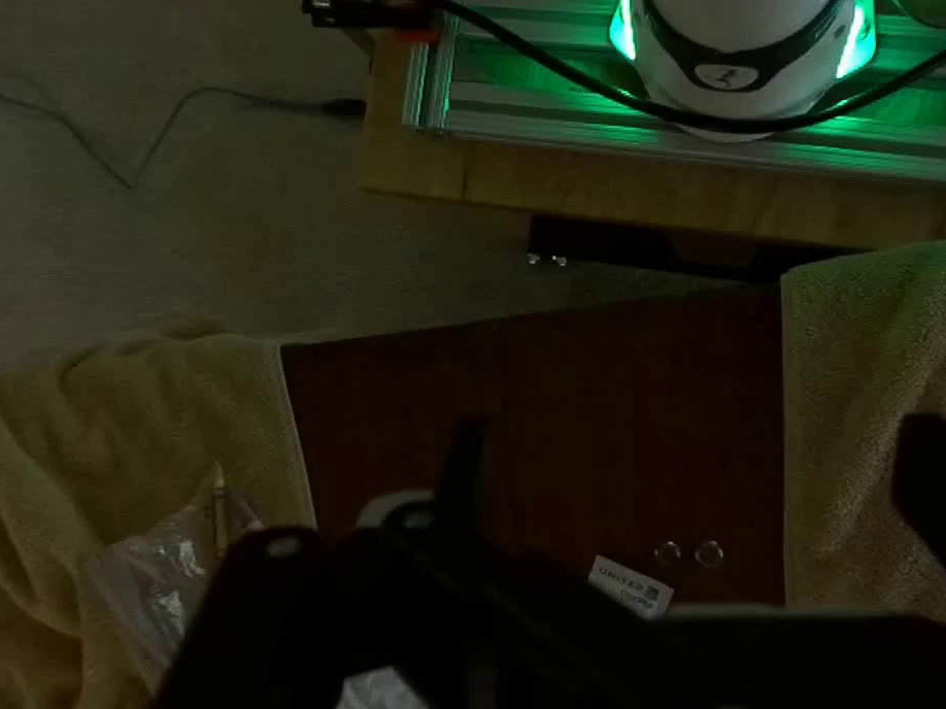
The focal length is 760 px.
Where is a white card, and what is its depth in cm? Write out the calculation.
Location: (631, 585)
Opposite edges: (590, 571), (668, 606)
Size in pixels = √((668 − 590)² + (606 − 571)²) = 85 px
Actual size ≈ 6.5 cm
Depth = focal length × actual size / size in pixels = 760 × 6.5 / 85 = 58.1 cm
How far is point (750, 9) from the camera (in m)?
0.425
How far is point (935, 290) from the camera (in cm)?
51.6
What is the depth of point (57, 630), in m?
0.681
